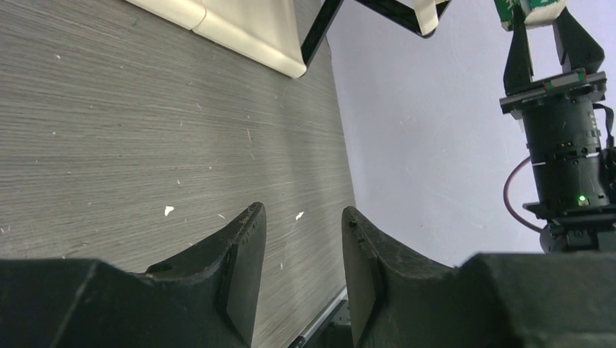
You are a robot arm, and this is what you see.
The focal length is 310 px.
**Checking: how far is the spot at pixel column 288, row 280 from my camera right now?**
approx. 411 mm

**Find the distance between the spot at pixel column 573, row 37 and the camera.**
approx. 276 mm

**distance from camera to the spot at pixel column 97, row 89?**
approx. 224 mm

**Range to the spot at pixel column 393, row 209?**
approx. 704 mm

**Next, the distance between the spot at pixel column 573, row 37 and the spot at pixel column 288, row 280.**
approx. 394 mm

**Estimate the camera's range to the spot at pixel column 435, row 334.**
approx. 49 mm

